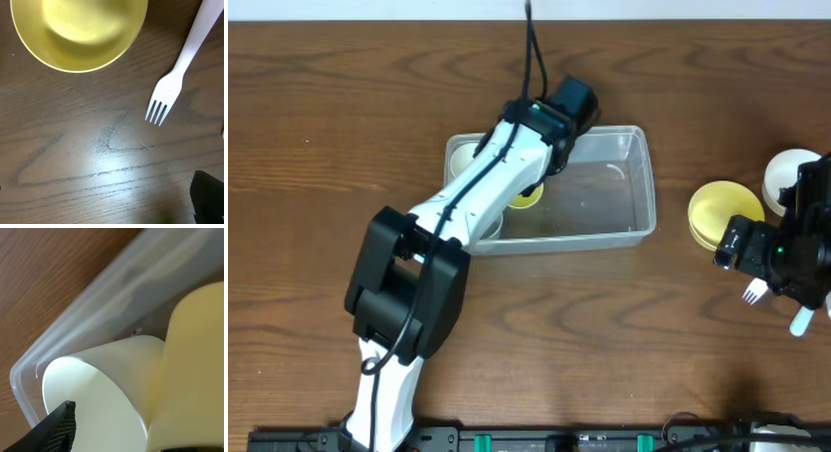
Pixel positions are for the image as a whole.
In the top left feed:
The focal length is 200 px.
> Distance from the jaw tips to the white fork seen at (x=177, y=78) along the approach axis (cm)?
13.1 cm in the pointing direction.
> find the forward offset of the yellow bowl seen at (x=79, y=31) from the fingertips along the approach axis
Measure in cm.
Roughly 16.0 cm.
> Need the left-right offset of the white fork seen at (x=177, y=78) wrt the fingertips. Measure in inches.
3.5 in to the right, roughly.
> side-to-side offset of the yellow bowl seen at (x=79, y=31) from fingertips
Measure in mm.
It's 13 mm to the left.
